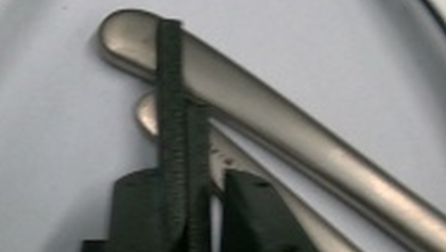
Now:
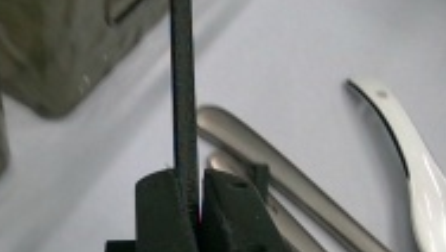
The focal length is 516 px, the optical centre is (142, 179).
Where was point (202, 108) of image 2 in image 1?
[114, 15]
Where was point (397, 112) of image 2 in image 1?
out of view
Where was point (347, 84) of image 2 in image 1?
out of view
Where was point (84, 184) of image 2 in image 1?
out of view
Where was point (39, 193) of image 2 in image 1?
out of view
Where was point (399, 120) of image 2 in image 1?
out of view
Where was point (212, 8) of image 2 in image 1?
out of view
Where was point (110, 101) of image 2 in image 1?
out of view
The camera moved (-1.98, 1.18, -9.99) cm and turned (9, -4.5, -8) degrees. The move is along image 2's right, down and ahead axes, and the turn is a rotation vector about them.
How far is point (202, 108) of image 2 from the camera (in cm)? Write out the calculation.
Match in image 1: (114, 15)
Lens distortion: small
With the camera's turn undone = (114, 15) rotated by (-9, 4.5, 8) degrees = (172, 101)
Parallax in x = 172 - 202 = -30 px
Pixels from centre = 172 - 142 = 30 px
Depth = (focal length * move right - pixels from centre * move ahead) / parallax = (516 * (-1.98) - 30 * (-9.99)) / (-30) = (-1021.68 - (-299.7)) / (-30) = -721.98 / (-30) = 24.1 cm
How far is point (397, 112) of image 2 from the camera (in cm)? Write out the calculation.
Match in image 1: out of view, so can't triangulate
Depth by eye ~ 24.0 cm
